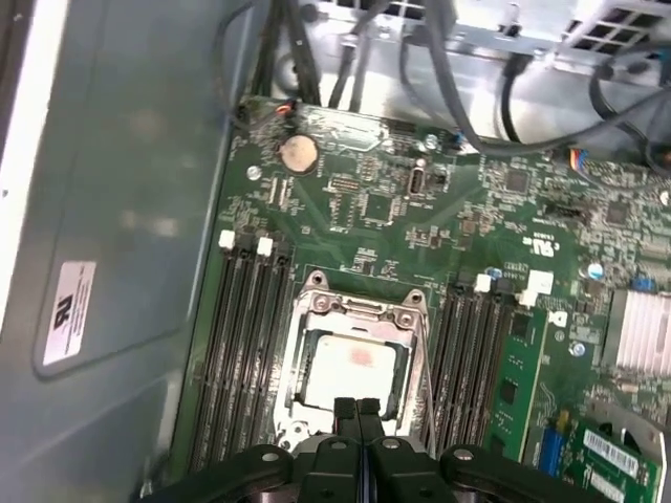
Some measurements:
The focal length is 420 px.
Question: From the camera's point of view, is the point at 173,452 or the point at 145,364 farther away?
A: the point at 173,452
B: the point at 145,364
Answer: A: the point at 173,452

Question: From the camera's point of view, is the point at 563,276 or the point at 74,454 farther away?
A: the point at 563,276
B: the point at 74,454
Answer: A: the point at 563,276

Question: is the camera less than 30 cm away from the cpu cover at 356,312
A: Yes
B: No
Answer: A: Yes

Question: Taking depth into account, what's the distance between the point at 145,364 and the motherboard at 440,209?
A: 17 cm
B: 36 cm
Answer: A: 17 cm

